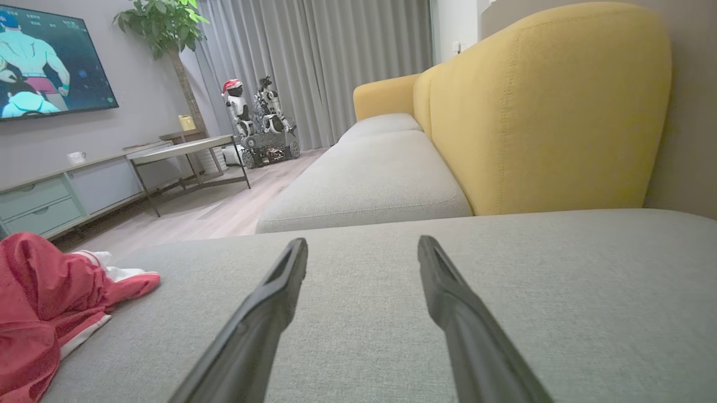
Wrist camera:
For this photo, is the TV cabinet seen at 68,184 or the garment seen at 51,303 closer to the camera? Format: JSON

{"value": "garment"}

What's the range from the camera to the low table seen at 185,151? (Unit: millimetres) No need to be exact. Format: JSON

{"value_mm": 1950}

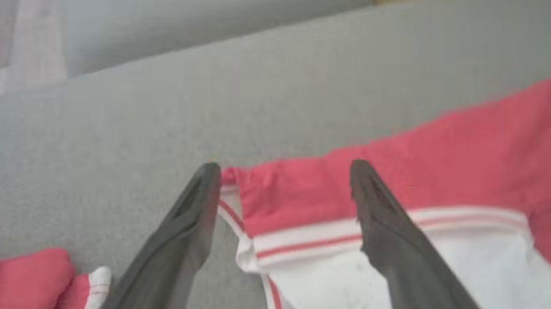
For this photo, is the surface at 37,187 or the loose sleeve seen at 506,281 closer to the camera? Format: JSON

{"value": "loose sleeve seen at 506,281"}

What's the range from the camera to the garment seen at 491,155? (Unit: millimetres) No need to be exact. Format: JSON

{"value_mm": 221}

